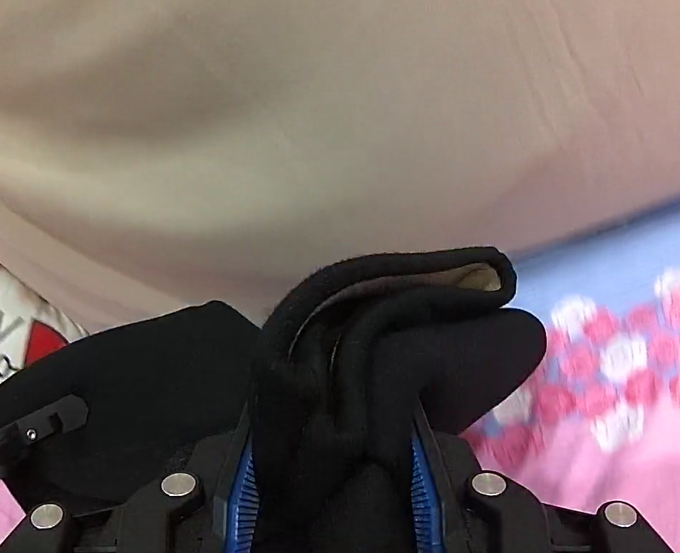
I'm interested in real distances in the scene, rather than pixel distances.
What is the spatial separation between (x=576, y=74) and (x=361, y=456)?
0.30 m

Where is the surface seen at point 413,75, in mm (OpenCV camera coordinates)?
(47, -128, 262)

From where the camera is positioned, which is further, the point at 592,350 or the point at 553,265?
the point at 553,265

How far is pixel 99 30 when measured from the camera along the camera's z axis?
0.24m

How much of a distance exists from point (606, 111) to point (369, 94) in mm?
183

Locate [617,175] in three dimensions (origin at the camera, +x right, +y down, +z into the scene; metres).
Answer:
(0.229, -0.085, 0.313)

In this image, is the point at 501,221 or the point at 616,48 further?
the point at 501,221

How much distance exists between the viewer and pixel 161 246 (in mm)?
382

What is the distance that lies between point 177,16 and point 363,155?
0.516ft

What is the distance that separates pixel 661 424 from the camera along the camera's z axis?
8.81 inches

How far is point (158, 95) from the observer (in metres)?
0.28

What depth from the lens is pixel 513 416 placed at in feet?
0.93

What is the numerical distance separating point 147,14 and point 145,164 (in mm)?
125

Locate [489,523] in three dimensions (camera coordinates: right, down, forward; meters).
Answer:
(0.027, 0.044, 0.068)

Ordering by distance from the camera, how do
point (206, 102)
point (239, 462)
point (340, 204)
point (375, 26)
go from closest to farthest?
1. point (239, 462)
2. point (375, 26)
3. point (206, 102)
4. point (340, 204)

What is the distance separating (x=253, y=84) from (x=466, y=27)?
14.1 centimetres

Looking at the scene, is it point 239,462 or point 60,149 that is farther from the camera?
point 60,149

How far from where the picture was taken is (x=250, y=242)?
0.36 m

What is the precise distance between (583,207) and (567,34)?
149mm

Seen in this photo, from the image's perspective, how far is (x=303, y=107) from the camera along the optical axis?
28.1 cm

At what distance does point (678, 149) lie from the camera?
0.958ft

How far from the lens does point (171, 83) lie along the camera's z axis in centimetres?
27.1

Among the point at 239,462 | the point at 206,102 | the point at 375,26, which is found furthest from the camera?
the point at 206,102
